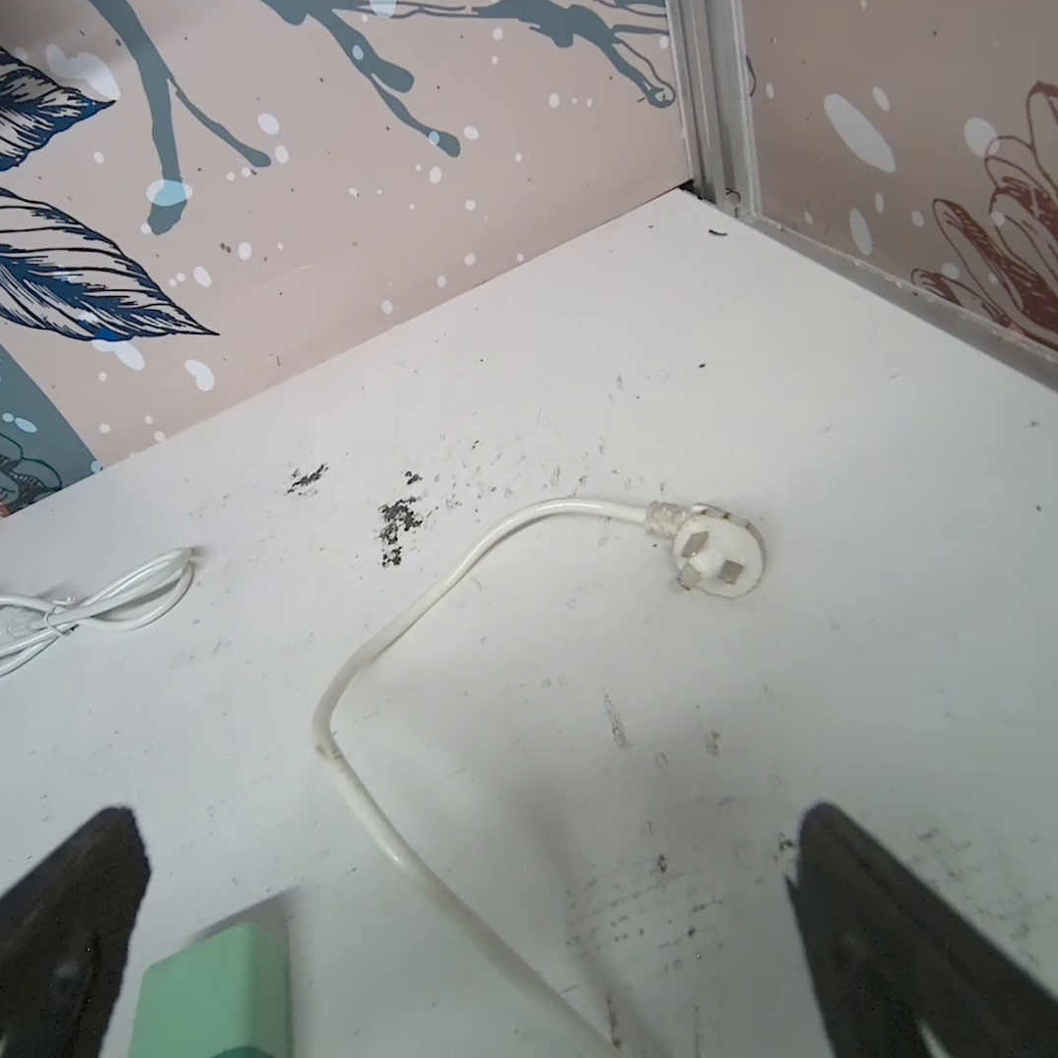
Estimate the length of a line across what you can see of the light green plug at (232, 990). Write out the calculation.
True span: about 4.5 cm
Opposite edges: (141, 990), (287, 990)
Span in the image = 287 - 141 = 146 px
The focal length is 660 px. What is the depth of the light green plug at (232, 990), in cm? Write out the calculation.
Depth = focal length * true span / span in the image = 660 * 4.5 / 146 = 20.3 cm
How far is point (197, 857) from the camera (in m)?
0.26
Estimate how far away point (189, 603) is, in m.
0.37
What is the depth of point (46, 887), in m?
0.07
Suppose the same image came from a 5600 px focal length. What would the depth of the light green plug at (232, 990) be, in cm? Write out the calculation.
Depth = focal length * true span / span in the image = 5600 * 4.5 / 146 = 172.6 cm
